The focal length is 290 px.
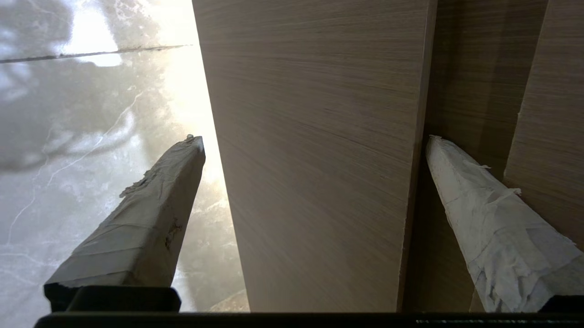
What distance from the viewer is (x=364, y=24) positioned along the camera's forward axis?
0.122 meters

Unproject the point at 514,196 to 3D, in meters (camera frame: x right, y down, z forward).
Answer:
(0.066, 0.009, 0.087)

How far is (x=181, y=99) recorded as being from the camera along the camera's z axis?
52.9 centimetres

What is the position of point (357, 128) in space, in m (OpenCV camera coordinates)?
(0.031, -0.019, 0.144)

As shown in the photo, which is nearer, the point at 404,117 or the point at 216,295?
the point at 404,117

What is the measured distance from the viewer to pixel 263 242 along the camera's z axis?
0.312 m

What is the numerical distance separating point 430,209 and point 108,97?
0.503m

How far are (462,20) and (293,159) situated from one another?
0.127m

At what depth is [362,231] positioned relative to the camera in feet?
0.538

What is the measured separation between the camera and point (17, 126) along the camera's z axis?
0.415 metres

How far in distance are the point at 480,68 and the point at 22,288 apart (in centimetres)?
68.9

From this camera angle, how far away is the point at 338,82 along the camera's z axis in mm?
146

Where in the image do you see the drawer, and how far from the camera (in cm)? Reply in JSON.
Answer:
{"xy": [310, 204], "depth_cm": 20.4}

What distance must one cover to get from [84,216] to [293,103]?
1.619 feet

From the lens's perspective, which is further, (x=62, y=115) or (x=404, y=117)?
(x=62, y=115)

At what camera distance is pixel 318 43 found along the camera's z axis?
0.149 m

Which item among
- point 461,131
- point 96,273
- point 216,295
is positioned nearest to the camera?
point 96,273

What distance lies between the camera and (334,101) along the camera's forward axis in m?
0.152
